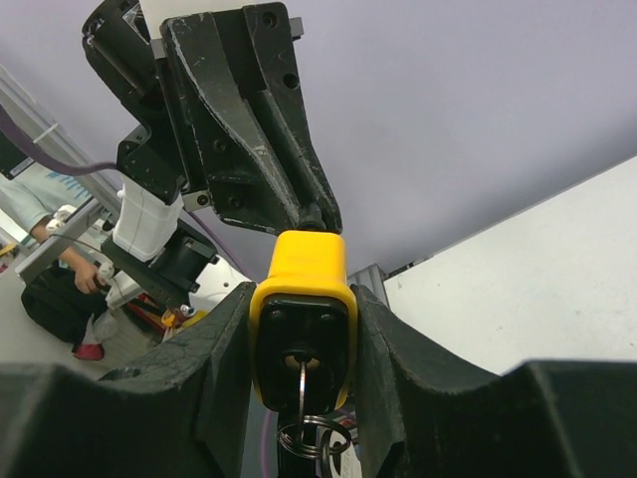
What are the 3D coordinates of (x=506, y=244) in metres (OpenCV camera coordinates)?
(0.309, 0.009, 0.716)

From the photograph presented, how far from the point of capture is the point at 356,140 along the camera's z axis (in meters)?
0.71

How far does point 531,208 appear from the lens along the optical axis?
0.74 m

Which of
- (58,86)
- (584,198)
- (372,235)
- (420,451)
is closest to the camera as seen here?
(420,451)

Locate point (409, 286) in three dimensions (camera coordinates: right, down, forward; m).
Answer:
(0.161, 0.084, 0.772)

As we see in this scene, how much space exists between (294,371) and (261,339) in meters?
0.01

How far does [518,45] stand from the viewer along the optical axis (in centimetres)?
63.5

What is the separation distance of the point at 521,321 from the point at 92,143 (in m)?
0.69

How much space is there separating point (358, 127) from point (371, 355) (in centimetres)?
63.6

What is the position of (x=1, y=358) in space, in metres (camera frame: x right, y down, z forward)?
(-1.654, 0.625, 2.201)

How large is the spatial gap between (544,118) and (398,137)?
238 mm

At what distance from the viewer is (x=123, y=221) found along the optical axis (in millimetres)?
481

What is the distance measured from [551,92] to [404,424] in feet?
2.46

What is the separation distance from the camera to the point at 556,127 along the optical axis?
2.327ft

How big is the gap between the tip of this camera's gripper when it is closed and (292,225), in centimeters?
4.2

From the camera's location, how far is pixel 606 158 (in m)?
0.74

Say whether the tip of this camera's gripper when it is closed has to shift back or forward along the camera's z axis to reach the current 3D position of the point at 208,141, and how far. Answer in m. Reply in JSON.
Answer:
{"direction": "forward", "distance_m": 0.068}

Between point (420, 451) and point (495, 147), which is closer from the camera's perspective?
point (420, 451)

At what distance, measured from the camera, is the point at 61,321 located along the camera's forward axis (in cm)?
241.9

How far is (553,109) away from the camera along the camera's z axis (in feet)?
2.27

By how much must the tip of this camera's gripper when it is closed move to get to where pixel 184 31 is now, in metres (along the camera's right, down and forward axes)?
(-0.056, -0.113, 0.047)

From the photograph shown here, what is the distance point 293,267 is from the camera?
0.12 metres

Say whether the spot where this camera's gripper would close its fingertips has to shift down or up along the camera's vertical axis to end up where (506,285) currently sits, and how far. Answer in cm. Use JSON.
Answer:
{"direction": "down", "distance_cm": 5.2}

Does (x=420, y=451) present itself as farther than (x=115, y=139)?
No

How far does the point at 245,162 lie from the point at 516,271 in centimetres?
57.2

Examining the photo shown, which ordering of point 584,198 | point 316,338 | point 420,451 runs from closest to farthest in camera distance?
point 420,451, point 316,338, point 584,198

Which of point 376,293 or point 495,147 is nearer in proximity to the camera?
point 495,147
